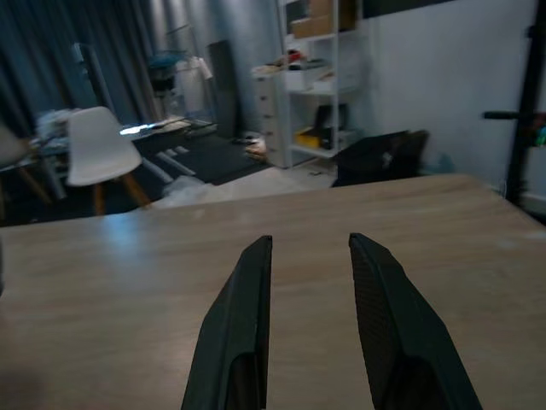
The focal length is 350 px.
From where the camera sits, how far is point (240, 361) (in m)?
0.06

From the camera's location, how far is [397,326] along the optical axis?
0.225 ft

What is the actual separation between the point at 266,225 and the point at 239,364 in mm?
403

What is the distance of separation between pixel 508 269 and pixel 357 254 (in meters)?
0.31

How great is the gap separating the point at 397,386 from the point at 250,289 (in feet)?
0.12

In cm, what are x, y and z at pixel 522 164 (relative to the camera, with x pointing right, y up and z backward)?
(83.9, 12.0, -115.4)

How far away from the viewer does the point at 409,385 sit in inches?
2.67

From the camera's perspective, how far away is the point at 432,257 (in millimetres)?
357

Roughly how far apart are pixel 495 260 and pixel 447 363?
33.3 cm

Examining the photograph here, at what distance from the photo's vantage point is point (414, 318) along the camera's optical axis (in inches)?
2.77

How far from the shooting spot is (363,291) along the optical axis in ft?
0.30

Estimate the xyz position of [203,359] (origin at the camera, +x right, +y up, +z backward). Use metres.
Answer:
(-0.014, -0.031, -0.066)

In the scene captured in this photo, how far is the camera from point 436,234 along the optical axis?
15.49 inches

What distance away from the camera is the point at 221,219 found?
0.50 m

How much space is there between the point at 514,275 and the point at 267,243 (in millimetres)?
319

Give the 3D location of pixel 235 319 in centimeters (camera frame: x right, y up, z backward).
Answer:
(-0.8, -2.4, -6.9)

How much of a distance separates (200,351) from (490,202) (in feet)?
1.56

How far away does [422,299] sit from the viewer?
0.07 m
